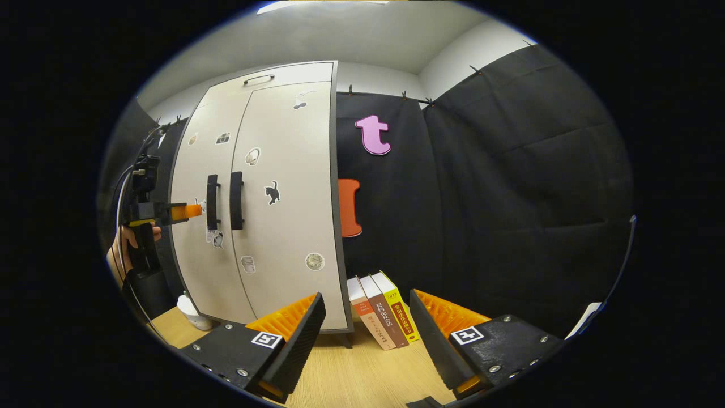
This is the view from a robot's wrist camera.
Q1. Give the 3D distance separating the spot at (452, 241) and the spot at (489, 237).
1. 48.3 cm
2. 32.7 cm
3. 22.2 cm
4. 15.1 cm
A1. 3.

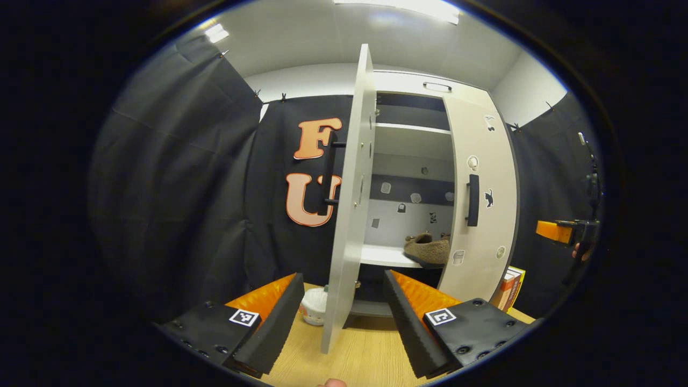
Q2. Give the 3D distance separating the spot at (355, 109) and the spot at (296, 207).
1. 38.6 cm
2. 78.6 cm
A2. 2.

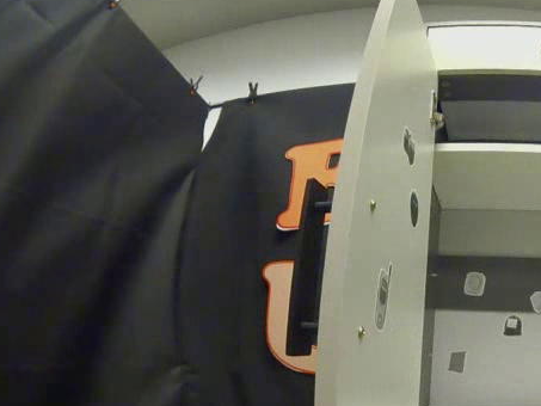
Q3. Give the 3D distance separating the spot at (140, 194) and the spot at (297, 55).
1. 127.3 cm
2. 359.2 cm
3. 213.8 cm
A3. 1.

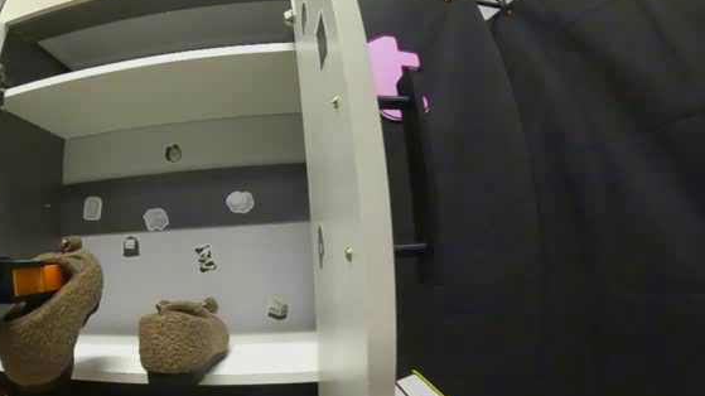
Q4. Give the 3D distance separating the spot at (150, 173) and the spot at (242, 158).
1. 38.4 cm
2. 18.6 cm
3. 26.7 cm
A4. 2.

